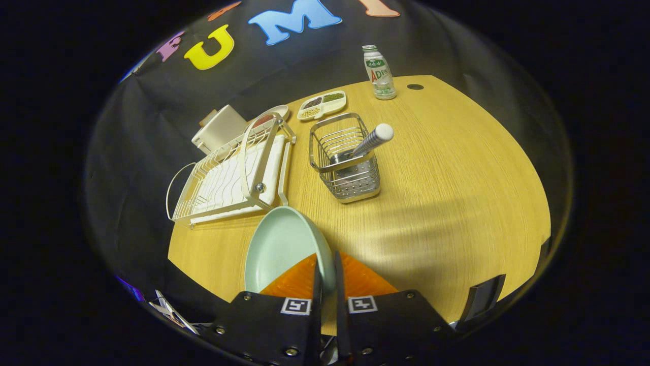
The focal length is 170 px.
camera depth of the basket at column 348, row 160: 0.18 m
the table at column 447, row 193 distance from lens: 0.19 m
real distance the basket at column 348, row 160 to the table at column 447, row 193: 0.15 m
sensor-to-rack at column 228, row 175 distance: 0.42 m
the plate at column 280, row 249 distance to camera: 0.20 m
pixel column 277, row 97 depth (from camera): 0.66 m
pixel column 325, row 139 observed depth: 0.35 m
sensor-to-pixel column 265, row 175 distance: 0.33 m
